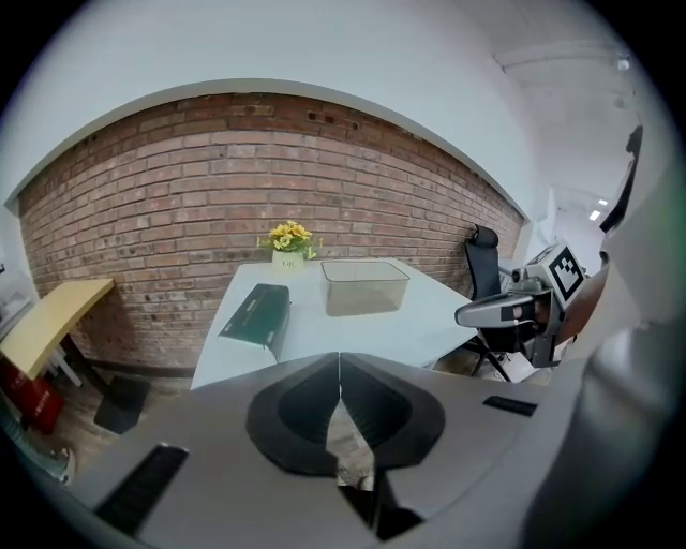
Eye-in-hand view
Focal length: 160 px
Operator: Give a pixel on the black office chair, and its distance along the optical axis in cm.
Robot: (482,256), 105 cm
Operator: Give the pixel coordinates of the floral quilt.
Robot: I don't see any floral quilt in this image.
